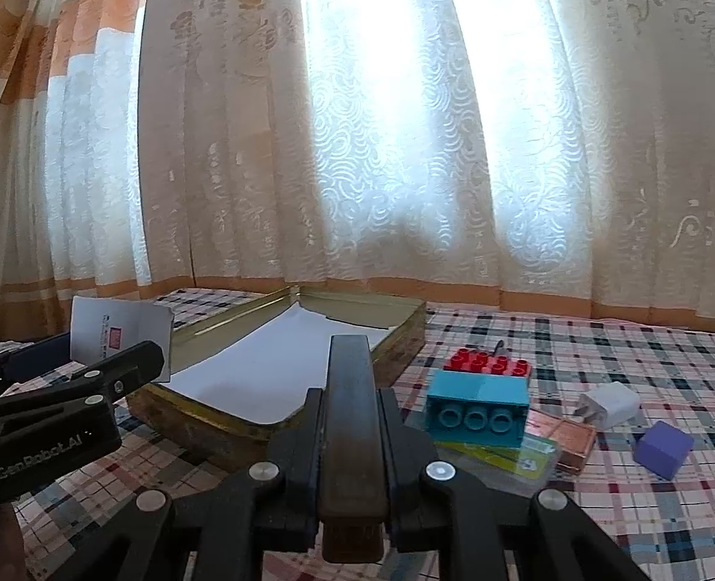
In this photo, of the gold tin seen at (x=403, y=338) and the slim brown comb seen at (x=350, y=431), the one closer to the camera is the slim brown comb.
The distance from the camera to the spot at pixel (x=356, y=498) comes out to seven centimetres.
Looking through the camera, the spot at pixel (x=150, y=143) is about sixty-four centimetres away.
Of the spot at pixel (x=210, y=370) and the spot at pixel (x=112, y=463), the lower depth value goes to the spot at pixel (x=112, y=463).
Of the spot at pixel (x=501, y=73) and the spot at pixel (x=459, y=452), the more distant from the viewpoint is the spot at pixel (x=501, y=73).
